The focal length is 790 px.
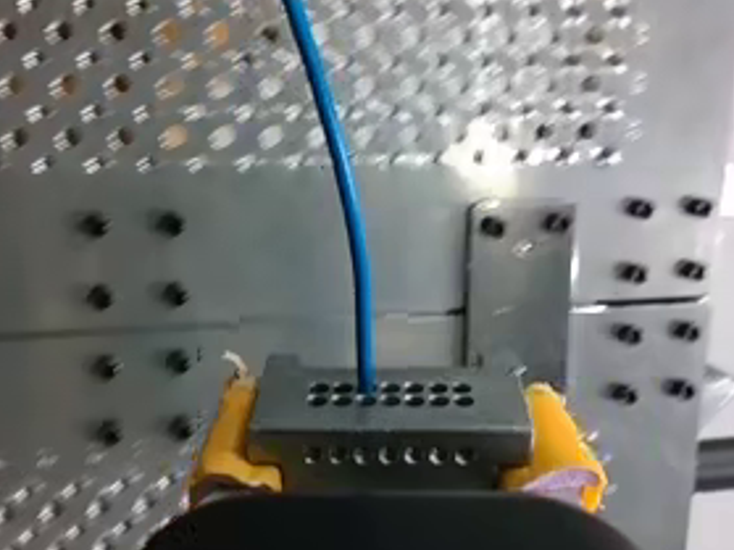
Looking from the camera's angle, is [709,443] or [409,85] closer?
[409,85]

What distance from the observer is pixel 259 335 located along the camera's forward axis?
35.0 centimetres

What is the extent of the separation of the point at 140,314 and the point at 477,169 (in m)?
0.159

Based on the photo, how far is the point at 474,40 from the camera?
340 mm

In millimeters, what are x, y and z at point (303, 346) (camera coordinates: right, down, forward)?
(-28, 32, 355)

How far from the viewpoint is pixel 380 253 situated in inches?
13.88

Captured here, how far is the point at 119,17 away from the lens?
315 mm

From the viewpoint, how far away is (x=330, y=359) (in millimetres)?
359

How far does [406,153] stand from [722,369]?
0.743 ft

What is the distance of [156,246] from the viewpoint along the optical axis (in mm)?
335

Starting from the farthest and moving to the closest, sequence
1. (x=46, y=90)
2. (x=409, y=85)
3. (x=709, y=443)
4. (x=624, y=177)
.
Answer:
1. (x=709, y=443)
2. (x=624, y=177)
3. (x=409, y=85)
4. (x=46, y=90)

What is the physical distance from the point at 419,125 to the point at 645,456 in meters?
0.204

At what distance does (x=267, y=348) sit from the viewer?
35.2cm

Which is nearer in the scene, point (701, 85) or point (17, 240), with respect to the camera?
point (17, 240)

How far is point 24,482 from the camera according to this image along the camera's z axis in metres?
0.346

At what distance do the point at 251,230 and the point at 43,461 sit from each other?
136 millimetres

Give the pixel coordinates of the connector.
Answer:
(393, 417)

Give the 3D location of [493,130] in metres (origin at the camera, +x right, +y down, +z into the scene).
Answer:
(0.056, -0.064, 0.352)
